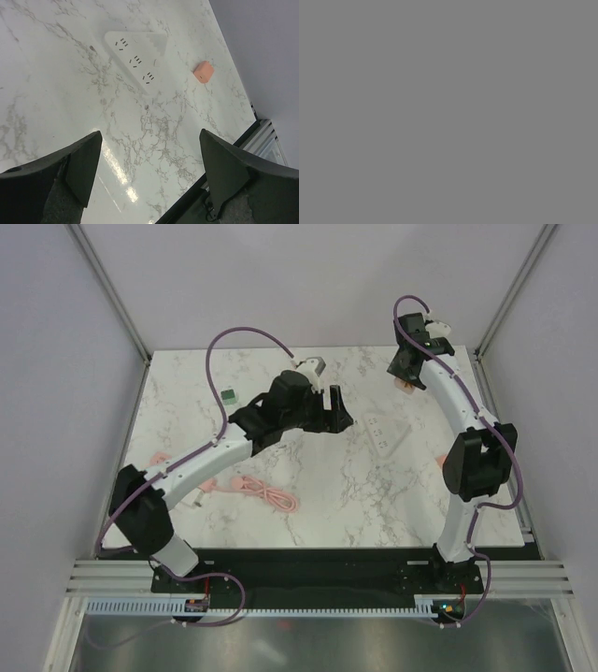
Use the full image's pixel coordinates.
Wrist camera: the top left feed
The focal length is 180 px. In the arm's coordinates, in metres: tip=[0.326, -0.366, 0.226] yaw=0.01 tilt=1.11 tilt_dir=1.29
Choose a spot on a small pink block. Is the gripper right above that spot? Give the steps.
Small pink block: pixel (204, 72)
Going straight down, the gripper lands at: (91, 138)
Gap right in the picture ≈ 0.269 m
Gap up in the picture ≈ 0.169 m
Picture right, in the arm's axes = (cos(yaw), sin(yaw)) = (cos(0.01), sin(0.01)) = (1.000, 0.010)
Picture up, in the arm's axes = (-sin(yaw), cos(yaw)) = (-0.010, 1.000)
Move = gap right · picture right + gap up · picture up = 0.269 · (1.000, 0.010) + 0.169 · (-0.010, 1.000) = (0.267, 0.172) m
Target = tip + move = (0.326, -0.366) + (0.267, 0.172) = (0.593, -0.194) m
Distance to move = √(0.267² + 0.172²) = 0.318 m
Lined up (within 0.02 m)? 0.318 ≥ 0.02, so no
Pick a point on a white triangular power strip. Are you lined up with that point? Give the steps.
White triangular power strip: pixel (136, 58)
Going straight down, the gripper lands at: (91, 138)
Gap right in the picture ≈ 0.072 m
Gap up in the picture ≈ 0.159 m
Picture right, in the arm's axes = (cos(yaw), sin(yaw)) = (cos(0.01), sin(0.01)) = (1.000, 0.010)
Picture up, in the arm's axes = (-sin(yaw), cos(yaw)) = (-0.010, 1.000)
Move = gap right · picture right + gap up · picture up = 0.072 · (1.000, 0.010) + 0.159 · (-0.010, 1.000) = (0.070, 0.160) m
Target = tip + move = (0.326, -0.366) + (0.070, 0.160) = (0.396, -0.206) m
Distance to move = √(0.070² + 0.160²) = 0.175 m
Lined up (within 0.02 m)? 0.175 ≥ 0.02, so no
